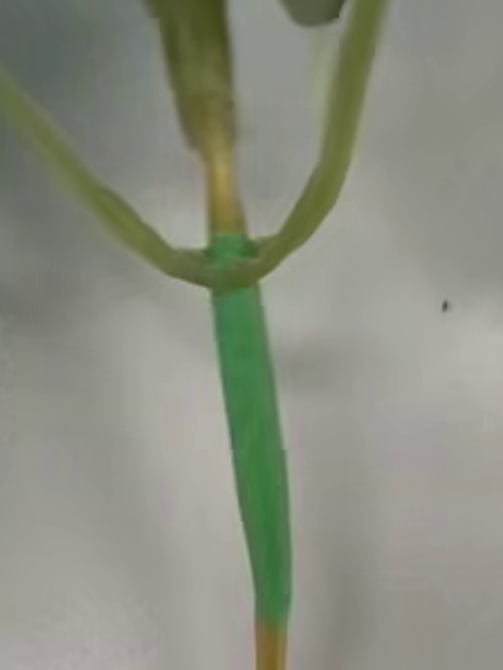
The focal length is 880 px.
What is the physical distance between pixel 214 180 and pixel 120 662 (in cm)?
5.4

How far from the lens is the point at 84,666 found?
0.097m

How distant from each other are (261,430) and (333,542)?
0.048 feet

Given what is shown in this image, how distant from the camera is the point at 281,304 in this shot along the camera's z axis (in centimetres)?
9.1

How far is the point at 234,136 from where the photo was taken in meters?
0.091

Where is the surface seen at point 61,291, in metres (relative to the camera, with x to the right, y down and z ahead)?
(-0.019, -0.004, 0.092)

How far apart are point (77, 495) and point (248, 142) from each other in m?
0.041

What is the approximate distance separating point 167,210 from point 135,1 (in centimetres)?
2.0

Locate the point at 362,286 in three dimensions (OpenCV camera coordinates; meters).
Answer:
(0.011, -0.005, 0.090)

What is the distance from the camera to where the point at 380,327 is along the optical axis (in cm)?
9.0

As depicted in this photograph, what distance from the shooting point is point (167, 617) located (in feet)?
0.314

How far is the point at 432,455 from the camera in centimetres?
9.1

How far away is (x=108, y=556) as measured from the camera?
95 mm

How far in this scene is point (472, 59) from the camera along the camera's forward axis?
0.087 metres

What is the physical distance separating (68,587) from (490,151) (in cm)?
6.4

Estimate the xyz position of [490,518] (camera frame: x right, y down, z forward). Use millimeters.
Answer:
(25, 20, 92)

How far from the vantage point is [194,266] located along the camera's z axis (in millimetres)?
92

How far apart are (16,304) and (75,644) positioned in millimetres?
38
